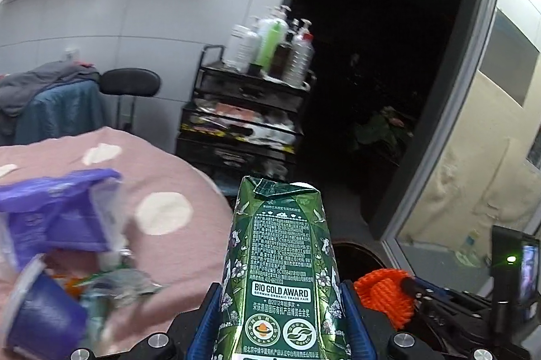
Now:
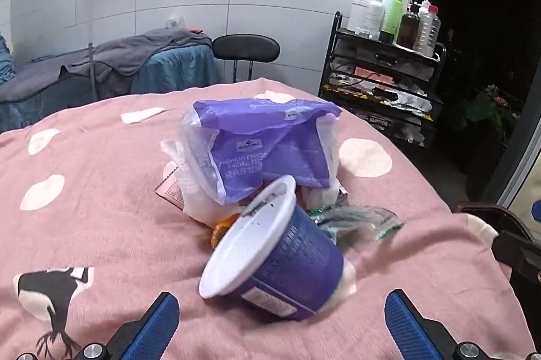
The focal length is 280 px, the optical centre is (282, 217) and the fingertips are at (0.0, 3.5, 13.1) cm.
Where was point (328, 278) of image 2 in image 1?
[67, 342]
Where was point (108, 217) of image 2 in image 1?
out of view
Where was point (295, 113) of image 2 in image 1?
[58, 191]
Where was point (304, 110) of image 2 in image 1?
[68, 186]
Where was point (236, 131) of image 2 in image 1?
[19, 210]
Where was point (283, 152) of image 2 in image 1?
[67, 221]
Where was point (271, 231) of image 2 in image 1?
[14, 305]
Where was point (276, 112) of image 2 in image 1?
[45, 192]
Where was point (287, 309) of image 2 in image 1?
out of view
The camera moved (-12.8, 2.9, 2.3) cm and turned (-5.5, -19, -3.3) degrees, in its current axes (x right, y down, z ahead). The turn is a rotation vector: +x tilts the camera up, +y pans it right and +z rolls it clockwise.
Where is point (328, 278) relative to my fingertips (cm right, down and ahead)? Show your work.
Match in image 1: (67, 342)
Lens distortion: too large to triangulate
Depth by eye ≈ 16.1 cm
Right of the camera = (x − centre x) × depth / focal length = (328 − 282) × 16.1 / 280 = 2.6 cm
Down from the camera = (y − centre y) × depth / focal length = (278 − 217) × 16.1 / 280 = 3.5 cm
From the fingertips = (right, down, depth) − fingertips = (2.6, 3.5, 16.1) − (0.0, 3.5, 13.1) = (2.6, 0.0, 3.0) cm
Between the fingers? no
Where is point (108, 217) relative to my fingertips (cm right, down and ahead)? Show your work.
Match in image 1: out of view, so can't triangulate
Depth by eye ≈ 21.5 cm
Right of the camera ≈ -15.6 cm
Down from the camera ≈ 0.0 cm
From the fingertips = (right, down, depth) − fingertips = (-15.6, 0.0, 21.5) − (0.0, 3.5, 13.1) = (-15.6, -3.5, 8.4) cm
Between the fingers? no
